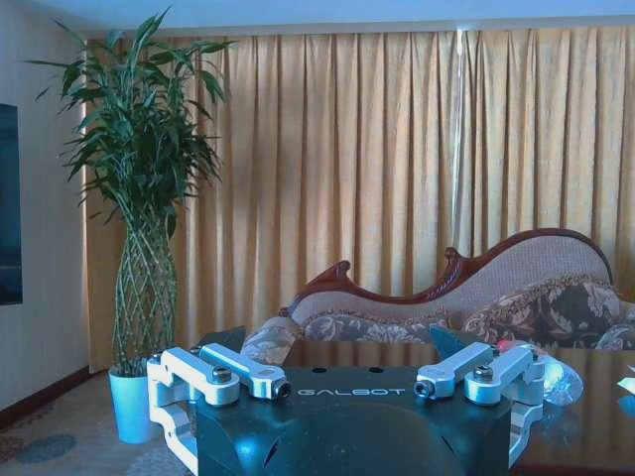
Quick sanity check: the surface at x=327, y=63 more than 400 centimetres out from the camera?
No
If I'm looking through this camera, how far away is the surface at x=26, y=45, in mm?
Its depth is about 2201 millimetres.
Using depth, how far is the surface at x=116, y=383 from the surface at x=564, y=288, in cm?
approx 214.1 centimetres
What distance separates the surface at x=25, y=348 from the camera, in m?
2.224 metres from the camera.
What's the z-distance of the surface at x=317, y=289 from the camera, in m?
It's 2.078 metres away.
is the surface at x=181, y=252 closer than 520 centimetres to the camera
Yes
